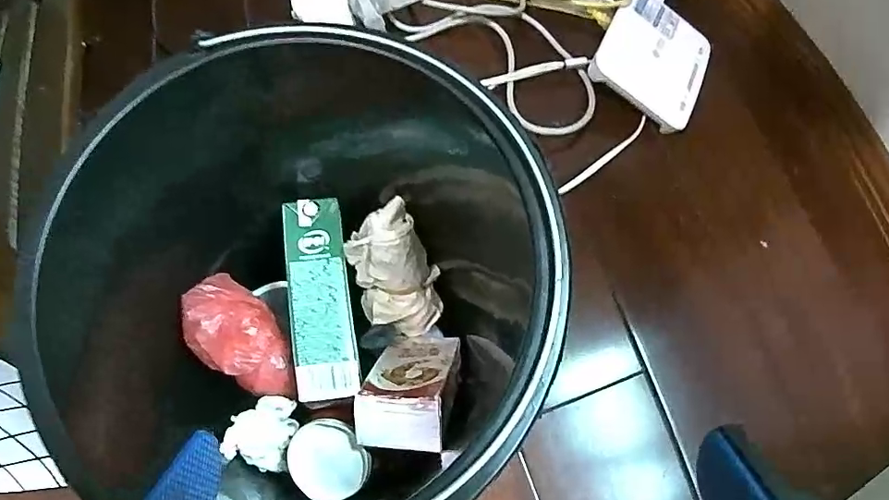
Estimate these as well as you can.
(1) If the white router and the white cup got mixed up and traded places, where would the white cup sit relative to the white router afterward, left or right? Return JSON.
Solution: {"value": "right"}
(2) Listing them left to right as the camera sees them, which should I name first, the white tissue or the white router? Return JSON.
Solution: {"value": "the white tissue"}
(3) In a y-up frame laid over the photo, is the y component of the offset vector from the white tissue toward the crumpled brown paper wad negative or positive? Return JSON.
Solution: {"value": "positive"}
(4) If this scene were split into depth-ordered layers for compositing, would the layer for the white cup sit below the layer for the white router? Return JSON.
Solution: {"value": "no"}
